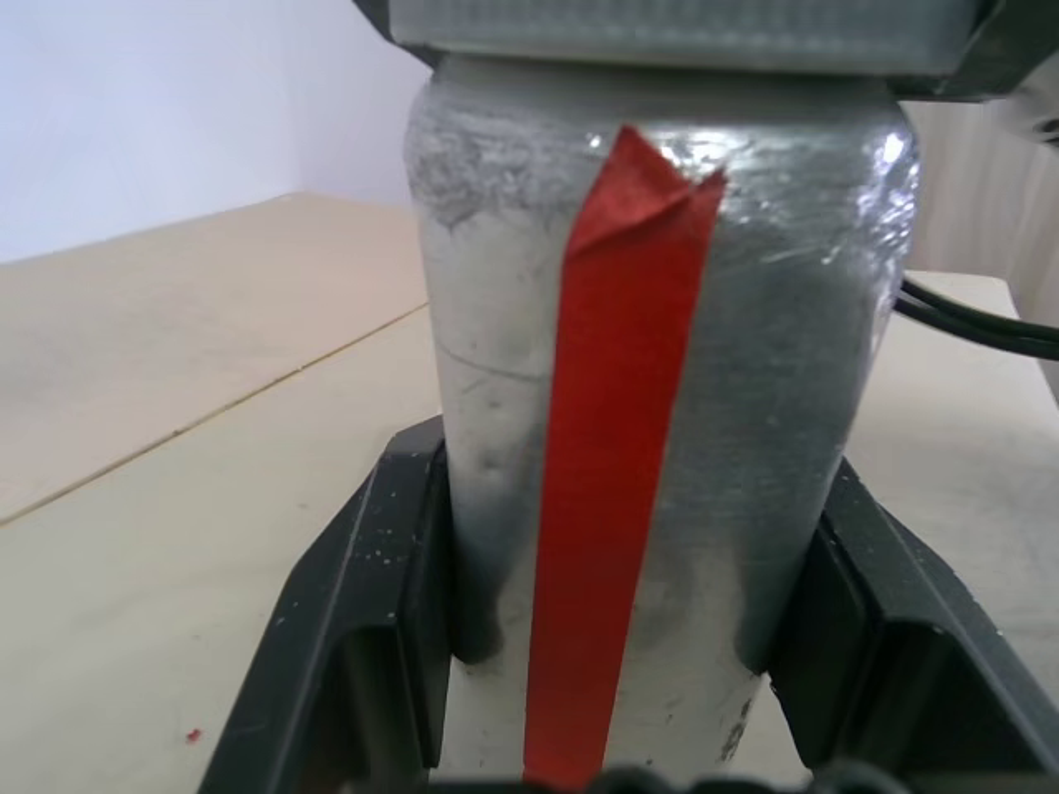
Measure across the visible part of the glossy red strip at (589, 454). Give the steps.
Actual span ≈ 1.0 cm
Opposite edges: (546, 446), (659, 469)
Span in pixels = √((659 − 546)² + (469 − 446)²) = 115 px
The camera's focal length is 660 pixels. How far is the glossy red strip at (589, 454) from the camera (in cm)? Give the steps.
Distance from the camera = focal length × actual span ÷ span in pixels = 660 × 1.0 ÷ 115 = 5.7 cm
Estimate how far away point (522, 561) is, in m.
0.068
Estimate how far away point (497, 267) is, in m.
0.057
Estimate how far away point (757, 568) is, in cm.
6.5
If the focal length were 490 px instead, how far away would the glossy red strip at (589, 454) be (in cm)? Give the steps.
Distance from the camera = focal length × actual span ÷ span in pixels = 490 × 1.0 ÷ 115 = 4.3 cm
